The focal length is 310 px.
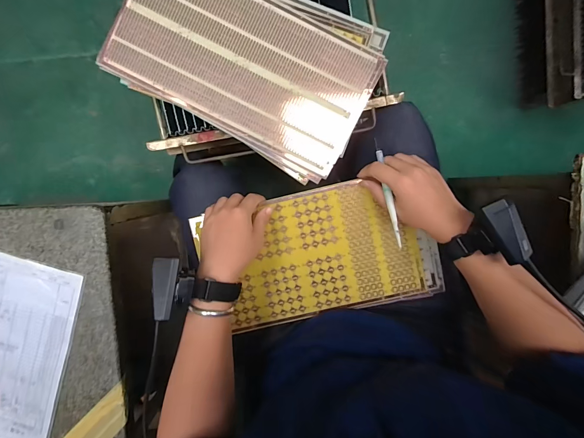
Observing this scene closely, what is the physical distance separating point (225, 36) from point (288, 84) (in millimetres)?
118

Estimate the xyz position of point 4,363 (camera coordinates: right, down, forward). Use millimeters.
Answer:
(-438, 220, 472)

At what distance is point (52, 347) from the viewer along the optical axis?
0.468 m

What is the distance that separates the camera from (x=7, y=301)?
0.462m

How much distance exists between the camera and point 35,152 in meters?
0.938

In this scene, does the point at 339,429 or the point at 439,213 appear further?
the point at 439,213

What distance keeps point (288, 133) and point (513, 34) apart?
0.895 metres

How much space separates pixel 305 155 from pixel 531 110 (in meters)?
0.824

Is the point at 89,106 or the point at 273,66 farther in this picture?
the point at 89,106

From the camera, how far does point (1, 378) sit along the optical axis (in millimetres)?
475

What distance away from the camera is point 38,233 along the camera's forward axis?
45.2 centimetres

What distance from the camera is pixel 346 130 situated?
1.563 feet

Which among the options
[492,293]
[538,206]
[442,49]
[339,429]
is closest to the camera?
[339,429]

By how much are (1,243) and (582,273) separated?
0.861 metres

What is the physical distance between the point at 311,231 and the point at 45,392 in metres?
0.475

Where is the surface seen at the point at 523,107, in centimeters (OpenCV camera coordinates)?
(68.2, -33.1, 91.3)

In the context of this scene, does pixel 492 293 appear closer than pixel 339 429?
No

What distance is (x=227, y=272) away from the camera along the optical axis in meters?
0.371

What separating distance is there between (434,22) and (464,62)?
0.149 meters

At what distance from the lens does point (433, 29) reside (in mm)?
889

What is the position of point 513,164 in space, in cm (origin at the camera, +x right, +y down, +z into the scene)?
(69.4, -17.1, 96.8)

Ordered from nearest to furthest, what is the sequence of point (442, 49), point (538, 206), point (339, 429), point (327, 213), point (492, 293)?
point (339, 429), point (492, 293), point (327, 213), point (538, 206), point (442, 49)

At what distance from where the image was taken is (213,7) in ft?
1.515
